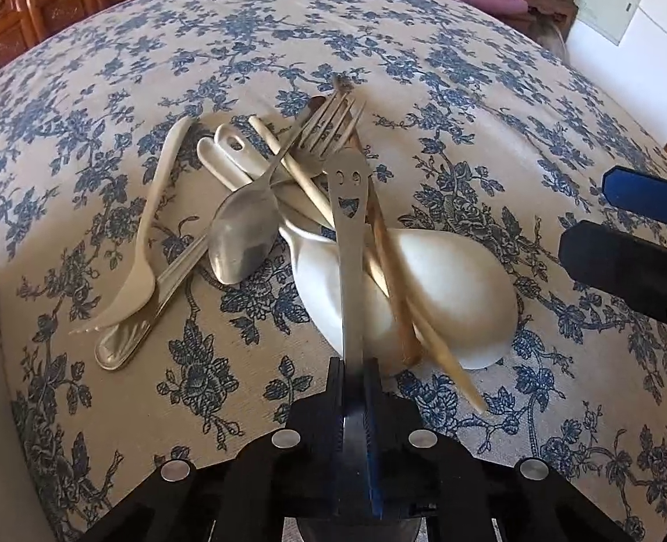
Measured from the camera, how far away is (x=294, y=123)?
19.7cm

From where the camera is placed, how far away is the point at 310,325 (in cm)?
13.9

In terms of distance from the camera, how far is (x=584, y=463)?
109mm

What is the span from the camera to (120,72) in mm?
244

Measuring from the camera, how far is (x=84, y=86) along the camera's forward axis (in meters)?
0.237

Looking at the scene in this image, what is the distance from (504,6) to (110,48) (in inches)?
40.36

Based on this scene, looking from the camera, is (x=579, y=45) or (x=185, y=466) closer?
(x=185, y=466)

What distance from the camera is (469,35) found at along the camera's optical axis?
0.306 meters

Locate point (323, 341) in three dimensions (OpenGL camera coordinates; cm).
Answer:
(-0.4, -2.7, -13.6)

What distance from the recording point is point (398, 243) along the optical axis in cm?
13.4

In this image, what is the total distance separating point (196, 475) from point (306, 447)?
2.7 cm

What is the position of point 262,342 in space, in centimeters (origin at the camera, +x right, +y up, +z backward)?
(-2.7, -2.7, -13.4)

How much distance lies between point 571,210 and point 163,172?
0.766 feet

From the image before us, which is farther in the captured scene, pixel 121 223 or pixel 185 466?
pixel 121 223

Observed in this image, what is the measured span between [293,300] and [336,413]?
6.2 cm

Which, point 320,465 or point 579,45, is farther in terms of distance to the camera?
point 579,45

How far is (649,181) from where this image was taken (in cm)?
10.0

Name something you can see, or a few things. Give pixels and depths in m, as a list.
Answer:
- steel fork (325, 128): 0.194 m
- steel spoon (241, 233): 0.146 m
- smiley-face handle (349, 211): 0.134 m
- large white ladle (448, 286): 0.123 m
- cream plastic fork (144, 244): 0.149 m
